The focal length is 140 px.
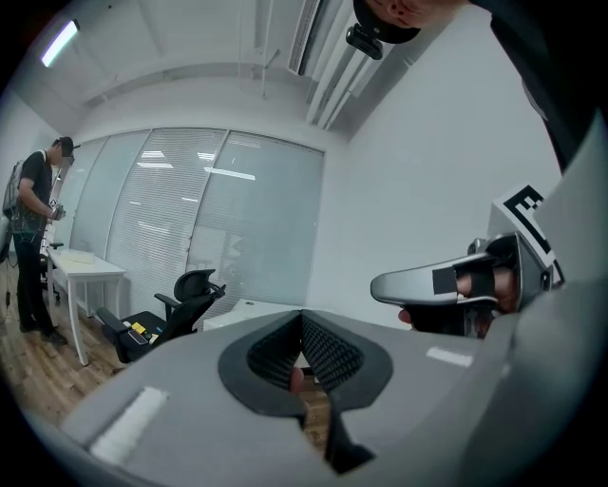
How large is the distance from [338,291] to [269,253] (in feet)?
2.33

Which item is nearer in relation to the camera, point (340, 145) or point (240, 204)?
point (240, 204)

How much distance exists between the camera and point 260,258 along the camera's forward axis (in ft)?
3.90

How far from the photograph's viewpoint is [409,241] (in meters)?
0.70

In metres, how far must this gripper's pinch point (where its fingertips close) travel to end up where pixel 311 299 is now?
1.23

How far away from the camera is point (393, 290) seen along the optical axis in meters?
0.12

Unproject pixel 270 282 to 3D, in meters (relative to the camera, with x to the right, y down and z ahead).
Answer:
(-0.264, 0.342, 1.183)

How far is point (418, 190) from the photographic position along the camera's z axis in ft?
2.21

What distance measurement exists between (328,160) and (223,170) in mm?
1106

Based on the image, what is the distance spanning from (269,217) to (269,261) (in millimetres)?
385

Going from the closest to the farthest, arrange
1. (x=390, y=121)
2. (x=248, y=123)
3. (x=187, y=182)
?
(x=390, y=121) < (x=187, y=182) < (x=248, y=123)

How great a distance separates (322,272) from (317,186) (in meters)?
0.85

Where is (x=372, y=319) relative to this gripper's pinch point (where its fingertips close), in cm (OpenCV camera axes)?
(46.2, 45.4, 70.9)

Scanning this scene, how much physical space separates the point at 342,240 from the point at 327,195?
47.9 centimetres

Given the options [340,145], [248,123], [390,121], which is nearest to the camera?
[390,121]

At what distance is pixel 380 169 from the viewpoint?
3.295ft

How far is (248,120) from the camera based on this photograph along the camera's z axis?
4.286ft

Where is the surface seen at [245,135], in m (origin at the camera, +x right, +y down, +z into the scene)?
(-0.600, -1.151, 1.286)

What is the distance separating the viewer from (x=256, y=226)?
3.961 feet

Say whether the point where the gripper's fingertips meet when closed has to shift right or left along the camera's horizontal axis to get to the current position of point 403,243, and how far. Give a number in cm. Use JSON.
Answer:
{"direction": "right", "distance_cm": 59.1}

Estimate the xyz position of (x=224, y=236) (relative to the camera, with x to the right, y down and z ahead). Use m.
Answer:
(-0.648, -0.047, 1.132)

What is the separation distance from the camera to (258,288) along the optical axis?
1.15 m

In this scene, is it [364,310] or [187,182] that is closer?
[364,310]

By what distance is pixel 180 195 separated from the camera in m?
1.05

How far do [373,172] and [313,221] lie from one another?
689mm

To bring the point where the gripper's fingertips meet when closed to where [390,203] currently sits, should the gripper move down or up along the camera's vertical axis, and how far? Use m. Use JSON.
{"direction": "up", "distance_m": 0.320}

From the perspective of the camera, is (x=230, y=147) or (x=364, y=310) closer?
(x=364, y=310)
